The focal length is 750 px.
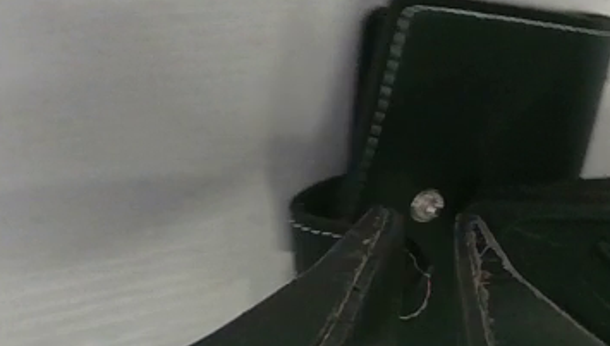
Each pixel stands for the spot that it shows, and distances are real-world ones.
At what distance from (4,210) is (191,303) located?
0.157 ft

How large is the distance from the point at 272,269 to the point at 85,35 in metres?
0.073

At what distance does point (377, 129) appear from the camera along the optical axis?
17.0 centimetres

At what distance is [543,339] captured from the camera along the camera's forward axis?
8.0 cm

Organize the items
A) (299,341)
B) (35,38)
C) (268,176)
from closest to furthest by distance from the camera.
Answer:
(299,341) → (35,38) → (268,176)

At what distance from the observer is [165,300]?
7.20 inches

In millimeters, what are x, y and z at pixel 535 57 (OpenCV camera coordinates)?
(57, -29, 177)

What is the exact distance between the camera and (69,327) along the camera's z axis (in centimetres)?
17.6

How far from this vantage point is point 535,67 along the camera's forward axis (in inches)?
7.02

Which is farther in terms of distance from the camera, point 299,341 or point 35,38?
point 35,38

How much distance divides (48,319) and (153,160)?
0.135ft

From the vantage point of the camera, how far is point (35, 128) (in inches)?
6.08

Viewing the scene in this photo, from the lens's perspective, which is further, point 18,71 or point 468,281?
point 18,71

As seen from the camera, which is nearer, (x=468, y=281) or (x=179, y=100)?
(x=468, y=281)

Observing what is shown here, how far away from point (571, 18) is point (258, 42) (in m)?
0.080

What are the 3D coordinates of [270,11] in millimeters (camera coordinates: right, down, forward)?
(-7, -34, 161)

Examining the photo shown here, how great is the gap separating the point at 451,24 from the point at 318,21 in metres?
0.030

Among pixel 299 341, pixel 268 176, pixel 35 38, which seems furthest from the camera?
pixel 268 176

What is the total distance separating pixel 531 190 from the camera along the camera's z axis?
0.181 metres

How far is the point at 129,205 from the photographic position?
0.556 feet

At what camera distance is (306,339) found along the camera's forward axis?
0.086 m

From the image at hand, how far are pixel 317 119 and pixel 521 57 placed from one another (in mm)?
52

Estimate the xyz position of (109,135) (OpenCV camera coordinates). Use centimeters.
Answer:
(-3.8, -0.8, 16.1)
